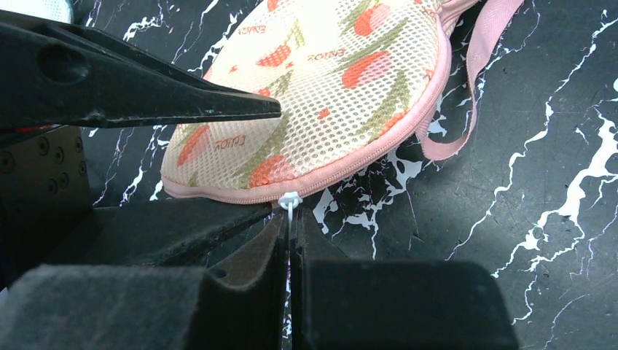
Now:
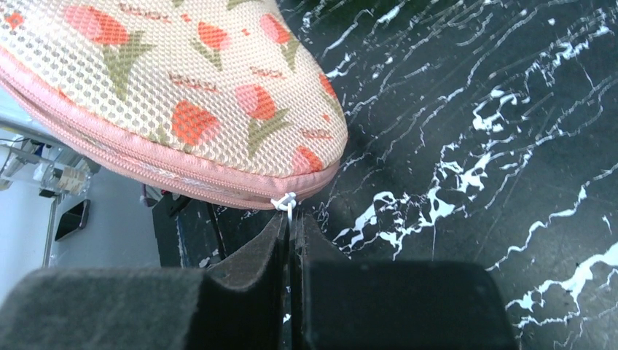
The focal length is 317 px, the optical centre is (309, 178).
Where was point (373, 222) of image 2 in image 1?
[334, 209]
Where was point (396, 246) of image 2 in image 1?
[370, 227]
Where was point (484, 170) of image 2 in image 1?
[441, 112]
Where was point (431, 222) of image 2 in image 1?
[402, 188]
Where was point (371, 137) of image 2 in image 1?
hidden
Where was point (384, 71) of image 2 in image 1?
hidden
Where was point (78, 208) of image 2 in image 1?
out of view
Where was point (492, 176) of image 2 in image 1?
[451, 117]
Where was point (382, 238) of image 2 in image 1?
[352, 224]
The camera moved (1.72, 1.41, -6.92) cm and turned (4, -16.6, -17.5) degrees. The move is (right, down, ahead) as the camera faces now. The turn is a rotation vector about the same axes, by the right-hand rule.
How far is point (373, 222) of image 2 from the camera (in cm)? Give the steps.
Same point in image 1: (334, 209)
Lens distortion: small
Corrected for the turn = (334, 209) rotated by (-4, 16.6, 17.5) degrees = (415, 255)
Disparity in x = 415 - 373 = 42 px
Pixels from centre = 415 - 309 = 106 px
Depth = (focal length * move right - pixels from centre * move ahead) / disparity = (317 * 1.72 - 106 * (-6.92)) / 42 = (545.24 - (-733.52)) / 42 = 1278.76 / 42 = 30.4 cm
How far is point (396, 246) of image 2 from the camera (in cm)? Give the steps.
Same point in image 1: (370, 227)
Lens distortion: small
Corrected for the turn = (370, 227) rotated by (-4, 16.6, 17.5) degrees = (450, 289)
Disparity in x = 450 - 396 = 54 px
Pixels from centre = 450 - 309 = 141 px
Depth = (focal length * move right - pixels from centre * move ahead) / disparity = (317 * 1.72 - 141 * (-6.92)) / 54 = (545.24 - (-975.72)) / 54 = 1520.96 / 54 = 28.2 cm
